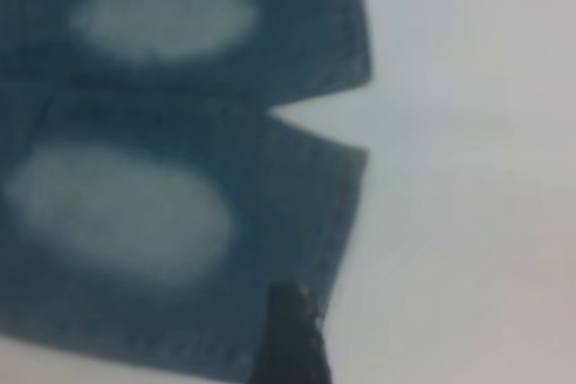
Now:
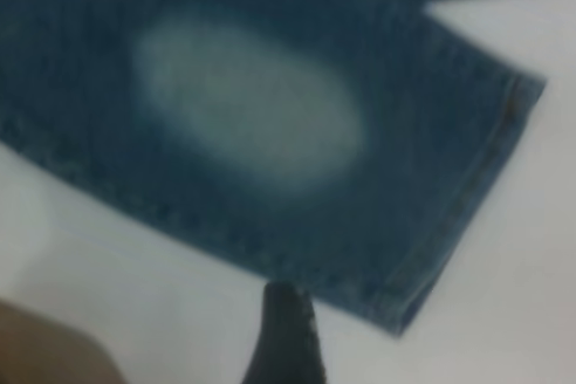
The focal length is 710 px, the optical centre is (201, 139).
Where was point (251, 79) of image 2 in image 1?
[123, 190]
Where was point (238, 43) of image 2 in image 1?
[107, 161]
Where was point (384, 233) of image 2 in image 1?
[262, 308]
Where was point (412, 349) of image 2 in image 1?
out of view
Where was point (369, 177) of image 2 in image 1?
[241, 260]
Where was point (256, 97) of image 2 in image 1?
[130, 205]
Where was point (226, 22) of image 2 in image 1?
[93, 144]
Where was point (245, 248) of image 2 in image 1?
[138, 347]
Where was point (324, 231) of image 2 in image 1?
[209, 316]
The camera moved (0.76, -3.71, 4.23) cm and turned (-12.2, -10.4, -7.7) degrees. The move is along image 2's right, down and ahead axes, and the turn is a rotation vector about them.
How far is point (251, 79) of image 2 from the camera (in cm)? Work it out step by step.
In image 1: (123, 190)
Lens distortion: small
Corrected for the turn = (123, 190) rotated by (12.2, 10.4, 7.7) degrees = (256, 36)
Parallax in y = 36 - 79 = -43 px
Pixels from centre = 36 - 139 = -103 px
Depth = (focal length * move down - pixels from centre * move ahead) / parallax = (710 * (-3.71) - (-103) * 4.23) / (-43) = (-2634.1 - (-435.69)) / (-43) = -2198.41 / (-43) = 51.1 cm
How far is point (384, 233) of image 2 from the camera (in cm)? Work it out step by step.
In image 1: (262, 308)
Lens distortion: small
Corrected for the turn = (262, 308) rotated by (12.2, 10.4, 7.7) degrees = (378, 172)
Parallax in y = 172 - 233 = -61 px
Pixels from centre = 172 - 139 = 33 px
Depth = (focal length * move down - pixels from centre * move ahead) / parallax = (710 * (-3.71) - 33 * 4.23) / (-61) = (-2634.1 - 139.59) / (-61) = -2773.69 / (-61) = 45.5 cm
